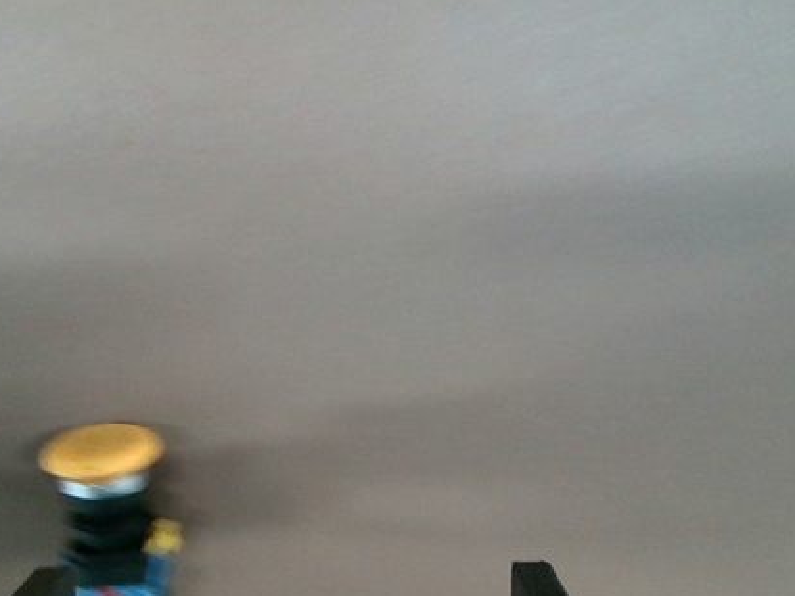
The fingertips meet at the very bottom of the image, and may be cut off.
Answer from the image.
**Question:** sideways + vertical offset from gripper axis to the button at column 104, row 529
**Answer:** Left: 0.078m, then down: 0.038m

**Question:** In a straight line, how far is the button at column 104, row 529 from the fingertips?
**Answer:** About 0.140m

